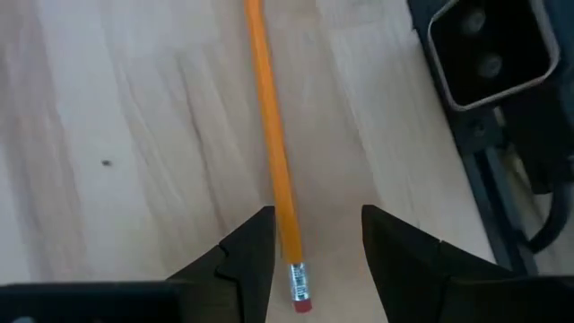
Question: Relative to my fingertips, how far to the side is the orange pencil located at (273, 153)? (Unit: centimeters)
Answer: 1.7 cm to the left

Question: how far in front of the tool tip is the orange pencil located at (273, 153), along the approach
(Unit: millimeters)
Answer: 18 mm

